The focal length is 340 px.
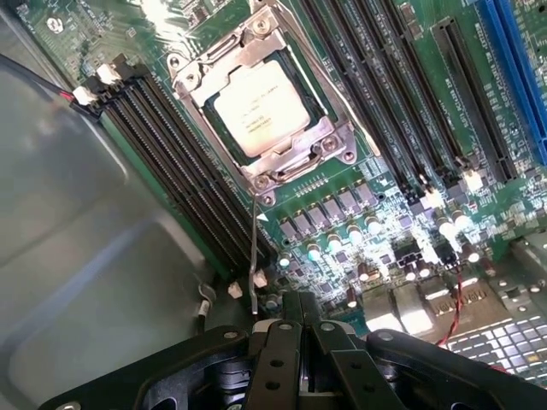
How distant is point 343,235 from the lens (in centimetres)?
21.6

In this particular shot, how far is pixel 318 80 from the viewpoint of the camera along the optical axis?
17.8cm

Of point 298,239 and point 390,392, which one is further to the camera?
point 298,239

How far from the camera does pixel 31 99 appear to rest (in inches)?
6.84

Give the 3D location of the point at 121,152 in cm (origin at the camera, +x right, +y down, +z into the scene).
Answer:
(-9.6, -3.6, 21.3)

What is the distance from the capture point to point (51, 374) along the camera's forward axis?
124mm

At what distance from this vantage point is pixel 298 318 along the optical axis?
0.400 ft

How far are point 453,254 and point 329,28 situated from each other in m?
0.15

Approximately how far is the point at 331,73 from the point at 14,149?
0.515 ft

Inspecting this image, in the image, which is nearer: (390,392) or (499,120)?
(390,392)

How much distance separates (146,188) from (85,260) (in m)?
0.07

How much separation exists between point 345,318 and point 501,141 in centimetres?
14.9

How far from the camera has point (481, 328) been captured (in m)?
0.19

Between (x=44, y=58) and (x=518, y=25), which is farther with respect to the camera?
(x=44, y=58)

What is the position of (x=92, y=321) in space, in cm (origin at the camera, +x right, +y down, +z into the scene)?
(-8.1, 5.0, 14.9)

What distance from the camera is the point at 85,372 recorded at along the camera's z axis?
0.14 m

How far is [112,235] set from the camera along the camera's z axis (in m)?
0.18

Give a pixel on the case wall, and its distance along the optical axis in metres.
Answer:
[77,257], 0.156 metres
